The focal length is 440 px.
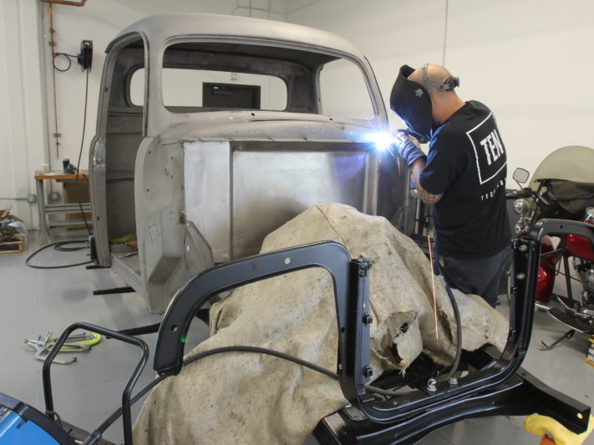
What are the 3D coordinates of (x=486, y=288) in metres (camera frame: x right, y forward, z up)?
(1.12, 2.57, -0.39)

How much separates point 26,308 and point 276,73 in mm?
3166

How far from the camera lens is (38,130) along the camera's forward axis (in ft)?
24.4

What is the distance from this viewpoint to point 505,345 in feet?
6.77

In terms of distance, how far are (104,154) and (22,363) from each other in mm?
1692

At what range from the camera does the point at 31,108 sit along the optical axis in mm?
7317

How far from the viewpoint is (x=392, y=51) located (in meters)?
7.14

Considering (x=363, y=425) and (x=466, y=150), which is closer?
(x=363, y=425)

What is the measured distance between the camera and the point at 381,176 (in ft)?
10.2

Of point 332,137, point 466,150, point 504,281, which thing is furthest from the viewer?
point 504,281

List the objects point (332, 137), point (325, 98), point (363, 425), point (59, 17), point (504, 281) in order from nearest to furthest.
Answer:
point (363, 425)
point (332, 137)
point (504, 281)
point (59, 17)
point (325, 98)

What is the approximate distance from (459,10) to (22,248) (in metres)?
6.77

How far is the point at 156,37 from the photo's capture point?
266cm

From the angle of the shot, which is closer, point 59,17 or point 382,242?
point 382,242

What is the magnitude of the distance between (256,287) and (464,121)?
4.51ft

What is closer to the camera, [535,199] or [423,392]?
[423,392]

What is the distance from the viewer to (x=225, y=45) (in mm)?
3595

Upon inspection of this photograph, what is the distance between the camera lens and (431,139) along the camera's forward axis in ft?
8.28

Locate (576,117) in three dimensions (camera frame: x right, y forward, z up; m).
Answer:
(2.99, 4.63, 1.12)

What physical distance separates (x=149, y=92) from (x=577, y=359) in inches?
145

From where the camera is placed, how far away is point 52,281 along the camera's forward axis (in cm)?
490

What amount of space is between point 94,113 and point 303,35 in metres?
6.18

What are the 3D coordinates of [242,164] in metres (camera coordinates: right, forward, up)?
(-0.32, 2.61, 0.34)
